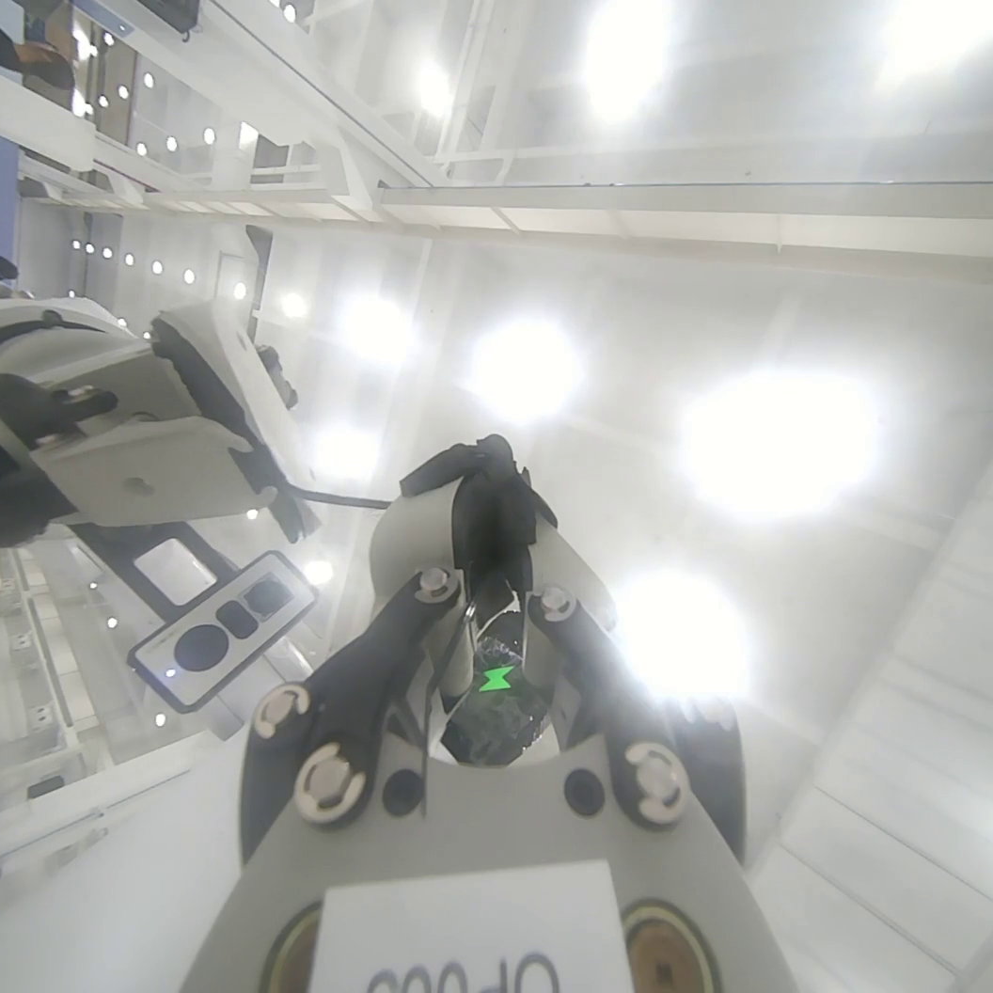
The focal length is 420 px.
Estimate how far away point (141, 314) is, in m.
6.082
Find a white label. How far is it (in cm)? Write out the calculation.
Position in the image: (545, 929)
Edge pixels: (321, 927), (621, 927)
Size in the image = 621 - 321 = 300 px
Actual size ~ 3.7 cm
Distance = focal length * actual size / size in the image = 420 * 3.7 / 300 = 5.2 cm
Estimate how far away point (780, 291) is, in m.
2.157
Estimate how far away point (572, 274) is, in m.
2.814
